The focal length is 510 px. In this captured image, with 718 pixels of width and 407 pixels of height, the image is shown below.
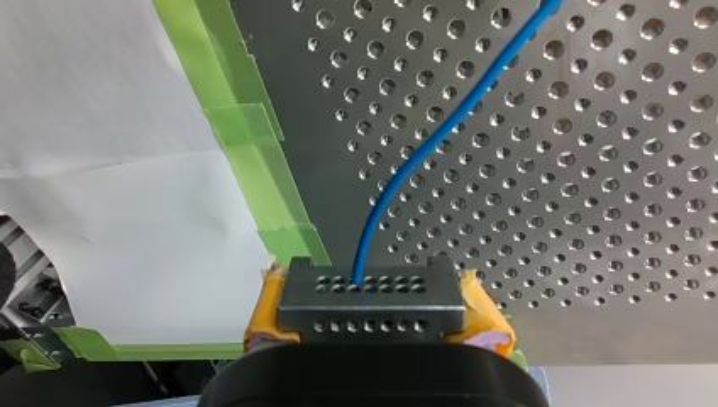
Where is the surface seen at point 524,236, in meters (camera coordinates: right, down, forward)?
(0.099, 0.011, 0.310)

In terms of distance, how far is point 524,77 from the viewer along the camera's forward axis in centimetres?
24.6

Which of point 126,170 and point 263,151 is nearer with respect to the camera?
point 263,151

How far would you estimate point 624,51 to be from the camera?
0.758ft

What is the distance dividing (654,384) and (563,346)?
7.8 centimetres

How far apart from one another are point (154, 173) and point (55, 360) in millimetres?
338

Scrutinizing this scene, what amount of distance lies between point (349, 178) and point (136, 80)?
0.14m

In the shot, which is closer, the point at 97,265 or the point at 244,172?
the point at 244,172

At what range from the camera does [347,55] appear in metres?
0.26

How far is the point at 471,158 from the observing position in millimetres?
283

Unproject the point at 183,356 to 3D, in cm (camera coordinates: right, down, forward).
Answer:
(-17.4, 13.6, 50.0)

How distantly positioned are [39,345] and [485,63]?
1.765ft

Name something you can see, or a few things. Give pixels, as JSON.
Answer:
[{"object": "blue cable", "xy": [441, 134]}]

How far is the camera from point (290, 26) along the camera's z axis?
0.840ft

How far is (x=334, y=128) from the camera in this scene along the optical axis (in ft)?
0.94

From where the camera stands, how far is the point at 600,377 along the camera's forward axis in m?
0.39

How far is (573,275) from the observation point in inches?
12.56

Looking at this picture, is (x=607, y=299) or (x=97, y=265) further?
(x=97, y=265)
